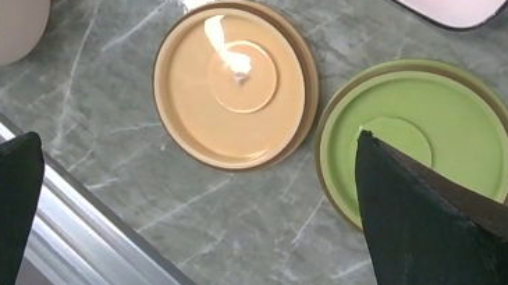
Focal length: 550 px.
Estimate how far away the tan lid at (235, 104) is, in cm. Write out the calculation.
Physical size: about 10.8 cm
Edges: (235, 2), (235, 168)
Apparent size = 168 - 2 = 166 px
Distance = focal length * physical size / apparent size = 550 * 10.8 / 166 = 35.8 cm
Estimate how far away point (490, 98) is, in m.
0.30
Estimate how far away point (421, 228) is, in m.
0.10
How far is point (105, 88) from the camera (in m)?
0.41
